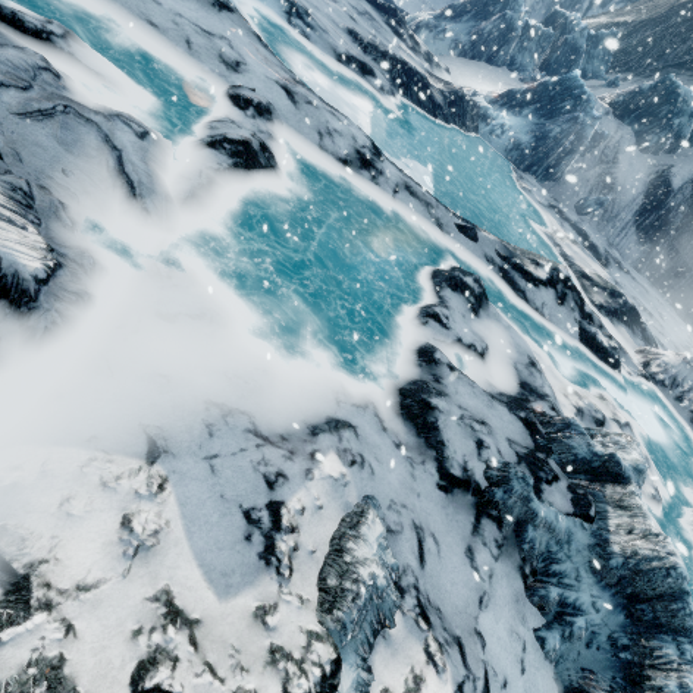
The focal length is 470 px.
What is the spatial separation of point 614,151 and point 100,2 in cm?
3470

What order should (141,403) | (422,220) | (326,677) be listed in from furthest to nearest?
(422,220)
(141,403)
(326,677)

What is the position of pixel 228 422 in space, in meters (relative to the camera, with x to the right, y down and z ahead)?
(-1.02, 0.64, 4.09)

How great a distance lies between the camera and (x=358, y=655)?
3.31 metres

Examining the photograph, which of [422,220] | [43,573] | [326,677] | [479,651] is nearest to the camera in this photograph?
[43,573]

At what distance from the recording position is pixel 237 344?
16.1 ft

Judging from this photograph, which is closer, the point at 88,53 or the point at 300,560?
the point at 300,560

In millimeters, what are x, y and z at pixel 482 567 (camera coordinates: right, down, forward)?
(1371, 2217, 4817)

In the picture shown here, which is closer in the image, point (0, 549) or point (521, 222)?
point (0, 549)

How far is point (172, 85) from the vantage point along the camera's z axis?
25.3ft

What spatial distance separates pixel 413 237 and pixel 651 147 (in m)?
32.7

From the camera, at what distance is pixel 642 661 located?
4.85 metres

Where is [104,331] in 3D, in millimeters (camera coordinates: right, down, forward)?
(-2084, -142, 4072)

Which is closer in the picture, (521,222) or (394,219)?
(394,219)

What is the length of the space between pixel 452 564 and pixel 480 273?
26.9ft

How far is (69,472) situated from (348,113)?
13.1 meters

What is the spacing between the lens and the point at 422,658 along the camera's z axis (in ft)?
11.8

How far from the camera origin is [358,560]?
12.3 ft

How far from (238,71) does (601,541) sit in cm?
969

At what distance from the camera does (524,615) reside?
4808mm

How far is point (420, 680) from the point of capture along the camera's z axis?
11.3 feet

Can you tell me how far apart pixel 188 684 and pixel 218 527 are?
3.19 feet

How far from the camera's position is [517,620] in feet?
15.5
